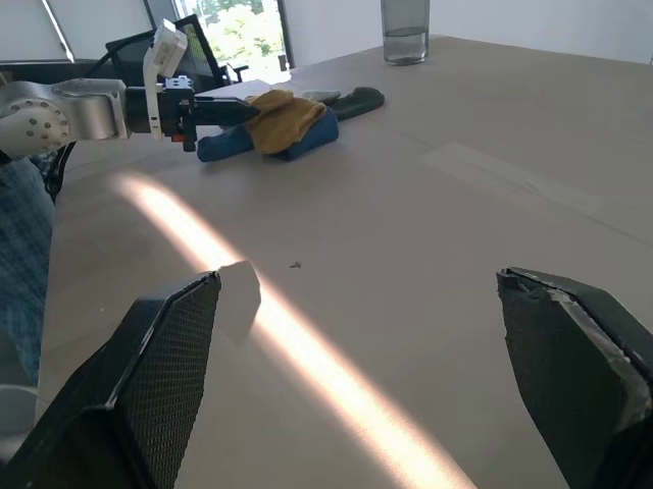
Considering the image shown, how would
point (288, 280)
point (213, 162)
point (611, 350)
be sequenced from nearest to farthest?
point (611, 350) → point (288, 280) → point (213, 162)

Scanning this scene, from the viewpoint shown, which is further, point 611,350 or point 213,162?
point 213,162

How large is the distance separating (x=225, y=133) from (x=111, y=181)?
0.491ft

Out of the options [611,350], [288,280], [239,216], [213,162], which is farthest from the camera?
[213,162]

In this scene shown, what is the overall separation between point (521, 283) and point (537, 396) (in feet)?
0.077

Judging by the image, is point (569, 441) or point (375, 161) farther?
point (375, 161)

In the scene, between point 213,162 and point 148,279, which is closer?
point 148,279

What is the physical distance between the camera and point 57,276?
0.340 meters

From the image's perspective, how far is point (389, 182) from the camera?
1.256 feet

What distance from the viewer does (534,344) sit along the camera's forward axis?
0.081 m

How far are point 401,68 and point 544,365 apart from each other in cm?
72.3

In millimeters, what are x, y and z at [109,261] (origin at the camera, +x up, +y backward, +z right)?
(-14, -347, -182)

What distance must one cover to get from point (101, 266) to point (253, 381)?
0.655 ft

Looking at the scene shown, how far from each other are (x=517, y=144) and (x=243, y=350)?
347 millimetres

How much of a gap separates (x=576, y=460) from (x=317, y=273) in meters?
0.228

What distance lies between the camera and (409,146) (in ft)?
1.451

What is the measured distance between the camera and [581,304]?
2.85 inches

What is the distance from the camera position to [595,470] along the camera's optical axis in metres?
0.064

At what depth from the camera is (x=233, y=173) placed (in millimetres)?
451

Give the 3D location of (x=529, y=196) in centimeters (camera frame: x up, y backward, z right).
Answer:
(4.1, -33.5, 17.5)

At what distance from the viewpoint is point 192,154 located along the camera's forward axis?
0.517 meters

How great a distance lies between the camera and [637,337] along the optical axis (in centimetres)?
6.4

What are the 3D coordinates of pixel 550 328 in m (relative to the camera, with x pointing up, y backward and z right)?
(-0.016, -0.076, 0.044)
